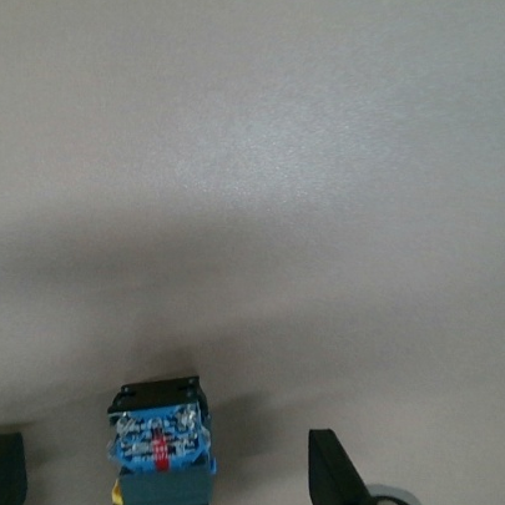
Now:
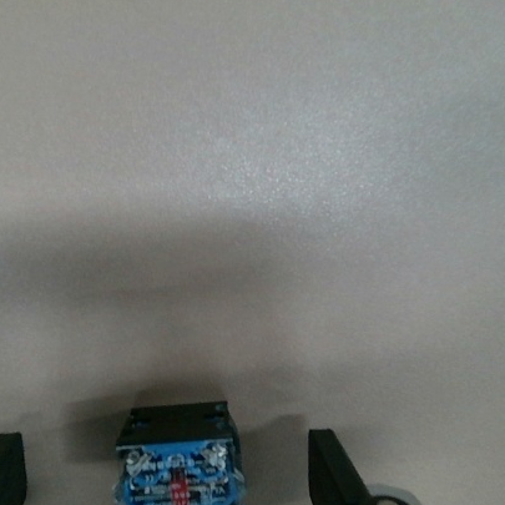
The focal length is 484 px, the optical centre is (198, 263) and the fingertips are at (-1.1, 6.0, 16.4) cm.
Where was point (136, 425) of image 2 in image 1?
[124, 397]
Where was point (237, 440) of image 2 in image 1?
[205, 405]
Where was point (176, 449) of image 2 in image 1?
[154, 413]
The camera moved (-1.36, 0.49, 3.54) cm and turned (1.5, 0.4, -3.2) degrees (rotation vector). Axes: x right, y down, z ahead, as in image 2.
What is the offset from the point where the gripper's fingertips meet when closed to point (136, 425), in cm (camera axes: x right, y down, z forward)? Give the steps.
Same point in image 1: (124, 397)
Lens distortion: small
Without the rotation = (124, 397) rotated by (-1.5, -0.4, 3.2) degrees = (112, 406)
Parallax in x = 112 − 136 = -24 px
Pixels from centre = 112 − 198 = -86 px
Depth = (focal length × move right − pixels from centre × move ahead) ÷ parallax = (484 × (-1.36) − (-86) × 3.54) ÷ (-24) = (-658.24 − (-304.44)) ÷ (-24) = -353.8 ÷ (-24) = 14.7 cm
Right of the camera = (x − centre x) × depth ÷ focal length = (136 − 198) × 14.7 ÷ 484 = -1.9 cm
Down from the camera = (y − centre y) × depth ÷ focal length = (425 − 263) × 14.7 ÷ 484 = 4.9 cm
Offset = (right, down, depth) − fingertips = (-1.9, 4.9, 14.7) − (-1.1, 6.0, 16.4) = (-0.8, -1.1, -1.7) cm
Between the fingers? maybe
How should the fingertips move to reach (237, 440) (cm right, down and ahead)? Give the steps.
Same point in image 1: (205, 405)
Lens distortion: small
Without the rotation = (205, 405) rotated by (-1.5, -0.4, 3.2) degrees = (193, 419)
Parallax in x = 193 − 237 = -44 px
Pixels from centre = 193 − 198 = -5 px
Depth = (focal length × move right − pixels from centre × move ahead) ÷ parallax = (484 × (-1.36) − (-5) × 3.54) ÷ (-44) = (-658.24 − (-17.7)) ÷ (-44) = -640.54 ÷ (-44) = 14.6 cm
Right of the camera = (x − centre x) × depth ÷ focal length = (237 − 198) × 14.6 ÷ 484 = 1.2 cm
Down from the camera = (y − centre y) × depth ÷ focal length = (440 − 263) × 14.6 ÷ 484 = 5.3 cm
Offset = (right, down, depth) − fingertips = (1.2, 5.3, 14.6) − (-1.1, 6.0, 16.4) = (2.3, -0.7, -1.8) cm
Between the fingers? maybe
